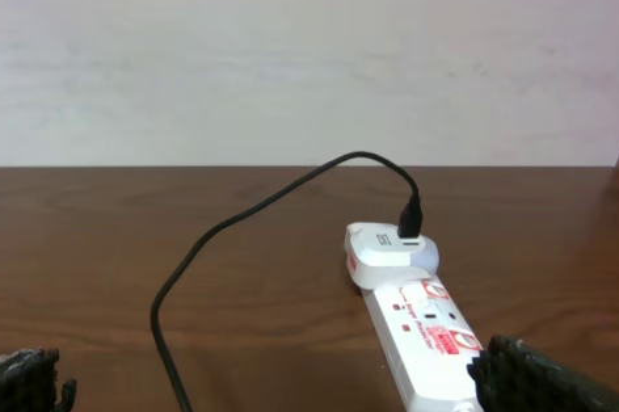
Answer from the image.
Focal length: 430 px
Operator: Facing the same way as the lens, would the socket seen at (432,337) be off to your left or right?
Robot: right
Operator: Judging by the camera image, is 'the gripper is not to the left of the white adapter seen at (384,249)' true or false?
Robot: false
